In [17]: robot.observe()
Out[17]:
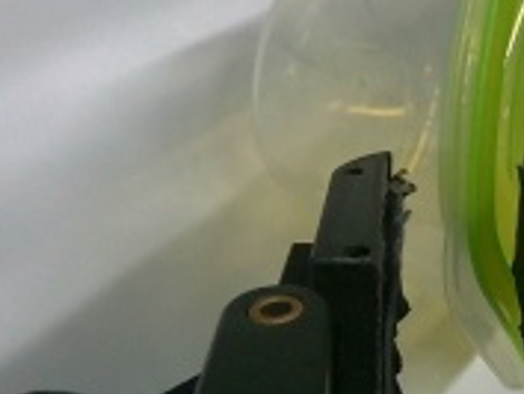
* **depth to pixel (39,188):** 15.6 cm
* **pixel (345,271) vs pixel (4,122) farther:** pixel (4,122)
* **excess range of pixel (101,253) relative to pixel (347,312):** 7.8 cm
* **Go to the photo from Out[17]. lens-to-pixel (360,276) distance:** 7.3 cm
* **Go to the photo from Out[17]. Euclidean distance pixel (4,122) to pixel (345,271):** 11.3 cm
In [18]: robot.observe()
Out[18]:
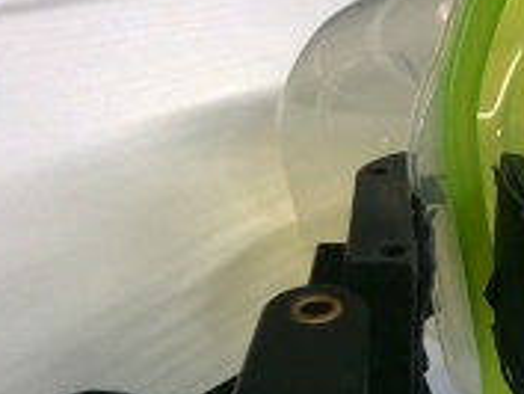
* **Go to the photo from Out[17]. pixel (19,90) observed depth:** 16.6 cm
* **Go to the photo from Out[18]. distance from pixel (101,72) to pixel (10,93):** 2.6 cm
